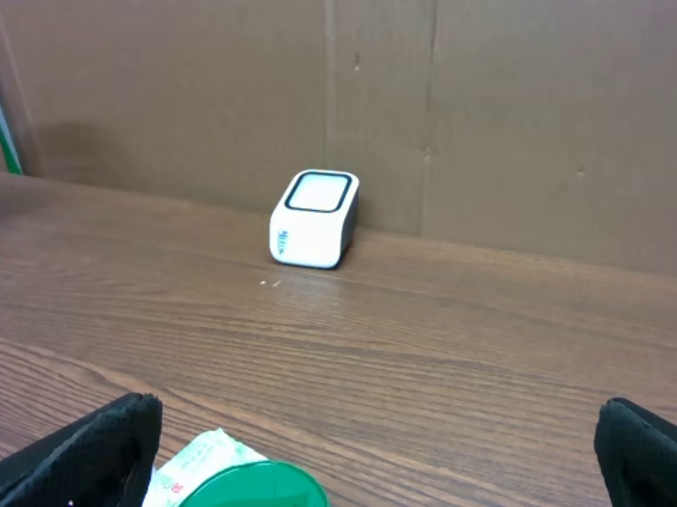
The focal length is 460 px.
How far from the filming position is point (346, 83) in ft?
2.026

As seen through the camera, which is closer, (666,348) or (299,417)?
(299,417)

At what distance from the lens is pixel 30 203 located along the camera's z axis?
2.585 ft

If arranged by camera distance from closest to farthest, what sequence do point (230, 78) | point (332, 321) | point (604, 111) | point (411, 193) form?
point (332, 321)
point (604, 111)
point (411, 193)
point (230, 78)

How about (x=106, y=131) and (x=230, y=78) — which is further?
(x=106, y=131)

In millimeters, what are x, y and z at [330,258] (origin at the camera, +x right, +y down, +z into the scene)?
(-8, 6, 553)

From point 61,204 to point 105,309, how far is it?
1.254 feet

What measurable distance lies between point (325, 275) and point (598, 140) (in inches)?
14.31

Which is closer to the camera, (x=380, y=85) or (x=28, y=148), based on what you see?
(x=380, y=85)

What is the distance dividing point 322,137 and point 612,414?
2.027 feet

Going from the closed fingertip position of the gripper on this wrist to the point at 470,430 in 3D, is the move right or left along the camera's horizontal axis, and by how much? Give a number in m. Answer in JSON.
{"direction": "right", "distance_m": 0.089}

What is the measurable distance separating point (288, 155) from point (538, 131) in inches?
14.04

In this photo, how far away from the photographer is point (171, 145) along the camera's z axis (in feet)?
2.585

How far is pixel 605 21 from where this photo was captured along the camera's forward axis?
46.8 cm

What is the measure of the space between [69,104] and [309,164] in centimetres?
48.1

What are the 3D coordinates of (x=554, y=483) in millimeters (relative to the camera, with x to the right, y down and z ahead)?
(142, 151, 286)

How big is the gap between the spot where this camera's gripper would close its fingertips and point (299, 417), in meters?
0.272

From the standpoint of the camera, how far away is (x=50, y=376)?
15.66 inches

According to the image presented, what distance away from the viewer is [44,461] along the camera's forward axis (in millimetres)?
70

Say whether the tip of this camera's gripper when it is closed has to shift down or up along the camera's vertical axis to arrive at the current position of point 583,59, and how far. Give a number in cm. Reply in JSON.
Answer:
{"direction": "up", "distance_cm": 25.4}

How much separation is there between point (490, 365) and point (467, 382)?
3.3cm

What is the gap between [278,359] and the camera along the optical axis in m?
0.410

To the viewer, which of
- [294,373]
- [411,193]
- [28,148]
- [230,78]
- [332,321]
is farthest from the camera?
[28,148]

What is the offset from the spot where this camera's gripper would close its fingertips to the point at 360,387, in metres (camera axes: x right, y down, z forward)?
(0.010, 0.076, 0.281)

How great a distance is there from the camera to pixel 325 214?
1.814ft

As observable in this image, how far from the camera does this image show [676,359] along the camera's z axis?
394 millimetres

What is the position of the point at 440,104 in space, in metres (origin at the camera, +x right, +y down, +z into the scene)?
(0.132, -0.191, 0.576)
